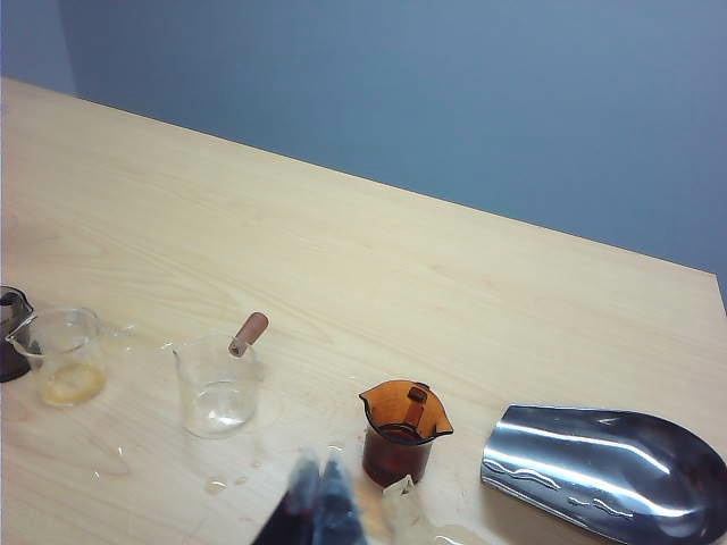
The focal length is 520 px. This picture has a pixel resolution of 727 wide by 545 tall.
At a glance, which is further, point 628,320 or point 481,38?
point 481,38

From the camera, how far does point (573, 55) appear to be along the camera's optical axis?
0.647 m

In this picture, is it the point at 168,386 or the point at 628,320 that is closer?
the point at 168,386

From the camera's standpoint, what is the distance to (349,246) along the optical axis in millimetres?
675

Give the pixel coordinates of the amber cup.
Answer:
(403, 432)

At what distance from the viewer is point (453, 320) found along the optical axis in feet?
1.879

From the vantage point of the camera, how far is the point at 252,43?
80.0 centimetres

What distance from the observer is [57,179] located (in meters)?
0.734

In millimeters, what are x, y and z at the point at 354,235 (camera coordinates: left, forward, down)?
(20, 699, -48)

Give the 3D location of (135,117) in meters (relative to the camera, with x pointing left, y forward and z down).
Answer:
(0.437, 0.969, -0.286)

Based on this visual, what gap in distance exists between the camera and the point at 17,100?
97.5 cm

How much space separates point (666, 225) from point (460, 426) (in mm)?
458

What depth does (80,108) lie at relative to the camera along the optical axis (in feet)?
3.187

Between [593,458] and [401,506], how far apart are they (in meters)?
0.160

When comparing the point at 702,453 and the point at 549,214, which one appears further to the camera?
the point at 549,214

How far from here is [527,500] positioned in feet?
1.270

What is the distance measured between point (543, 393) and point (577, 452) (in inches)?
3.31

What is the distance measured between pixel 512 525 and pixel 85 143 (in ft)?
2.738
